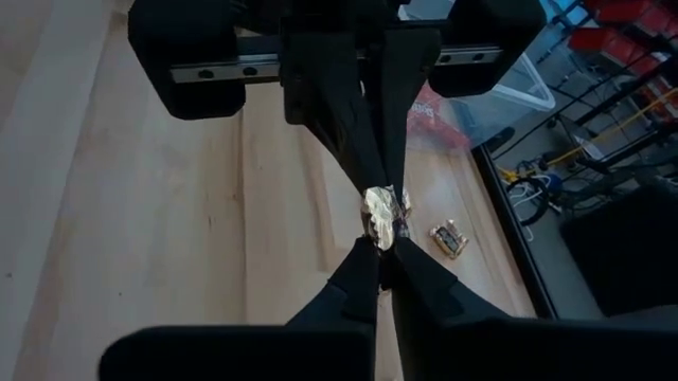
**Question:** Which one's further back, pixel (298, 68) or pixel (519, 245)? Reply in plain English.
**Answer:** When pixel (298, 68) and pixel (519, 245) are compared by camera distance, the farther is pixel (519, 245).

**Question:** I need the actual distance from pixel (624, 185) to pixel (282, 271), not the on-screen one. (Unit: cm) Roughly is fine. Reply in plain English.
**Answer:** The Euclidean distance from pixel (624, 185) to pixel (282, 271) measures 279 cm.

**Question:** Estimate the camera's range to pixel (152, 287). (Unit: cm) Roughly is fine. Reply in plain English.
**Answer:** The camera sees pixel (152, 287) at a depth of 26 cm.

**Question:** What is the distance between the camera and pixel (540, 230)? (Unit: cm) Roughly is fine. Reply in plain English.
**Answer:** Along the camera's viewing axis, pixel (540, 230) is 219 cm out.

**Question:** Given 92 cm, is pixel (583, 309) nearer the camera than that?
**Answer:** no

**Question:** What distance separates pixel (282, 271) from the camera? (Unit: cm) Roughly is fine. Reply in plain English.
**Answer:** The range from the camera to pixel (282, 271) is 31 cm.

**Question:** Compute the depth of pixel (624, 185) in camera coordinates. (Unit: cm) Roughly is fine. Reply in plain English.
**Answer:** The range from the camera to pixel (624, 185) is 230 cm.

